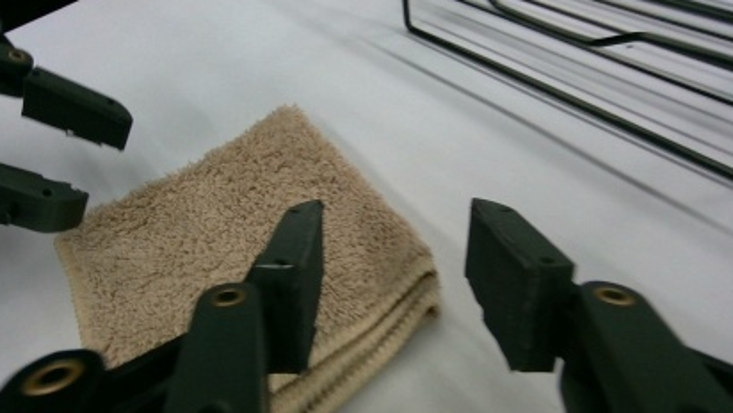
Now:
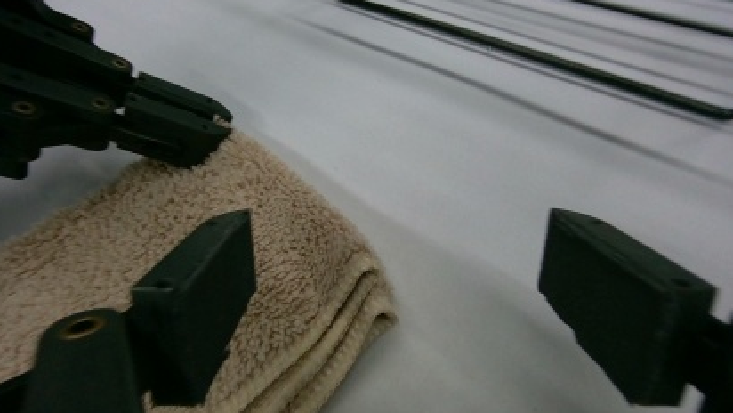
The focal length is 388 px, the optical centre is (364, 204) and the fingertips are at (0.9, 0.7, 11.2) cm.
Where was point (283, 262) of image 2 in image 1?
[351, 254]
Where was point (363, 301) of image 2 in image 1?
[420, 296]
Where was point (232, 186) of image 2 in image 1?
[305, 182]
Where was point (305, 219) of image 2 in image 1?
[375, 221]
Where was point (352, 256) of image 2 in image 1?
[417, 257]
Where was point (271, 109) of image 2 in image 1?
[343, 119]
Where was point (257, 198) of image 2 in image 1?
[329, 196]
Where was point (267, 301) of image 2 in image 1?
[335, 285]
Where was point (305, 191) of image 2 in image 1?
[376, 196]
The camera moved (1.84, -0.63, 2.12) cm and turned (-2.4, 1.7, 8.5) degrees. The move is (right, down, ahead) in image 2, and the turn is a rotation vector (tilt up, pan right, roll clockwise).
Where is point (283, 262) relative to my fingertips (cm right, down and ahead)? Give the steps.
Same point in image 1: (351, 254)
Lens distortion: small
With the camera's turn undone = (351, 254) rotated by (2.4, -1.7, -8.5) degrees = (346, 240)
Shift in x = 346 - 283 = 63 px
Pixels from centre = 346 - 364 = -18 px
Depth = (focal length * move right - pixels from centre * move ahead) / shift = (388 * 1.84 - (-18) * 2.12) / 63 = (713.92 - (-38.16)) / 63 = 752.08 / 63 = 11.9 cm
Right of the camera = (x - centre x) * depth / focal length = (283 - 364) * 11.9 / 388 = -2.5 cm
Down from the camera = (y - centre y) * depth / focal length = (262 - 204) * 11.9 / 388 = 1.8 cm
Offset = (right, down, depth) - fingertips = (-2.5, 1.8, 11.9) - (0.9, 0.7, 11.2) = (-3.4, 1.1, 0.7) cm
Is that point where the fingertips would close? maybe
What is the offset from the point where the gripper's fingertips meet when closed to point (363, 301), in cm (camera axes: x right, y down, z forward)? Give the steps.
Same point in image 1: (420, 296)
Lens distortion: small
With the camera's turn undone = (420, 296) rotated by (2.4, -1.7, -8.5) degrees = (420, 270)
Shift in x = 420 - 363 = 57 px
Pixels from centre = 420 - 364 = 56 px
Depth = (focal length * move right - pixels from centre * move ahead) / shift = (388 * 1.84 - 56 * 2.12) / 57 = (713.92 - 118.72) / 57 = 595.2 / 57 = 10.4 cm
Right of the camera = (x - centre x) * depth / focal length = (363 - 364) * 10.4 / 388 = 0.0 cm
Down from the camera = (y - centre y) * depth / focal length = (301 - 204) * 10.4 / 388 = 2.6 cm
Offset = (right, down, depth) - fingertips = (0.0, 2.6, 10.4) - (0.9, 0.7, 11.2) = (-0.9, 1.9, -0.8) cm
Is that point where the fingertips would close? maybe
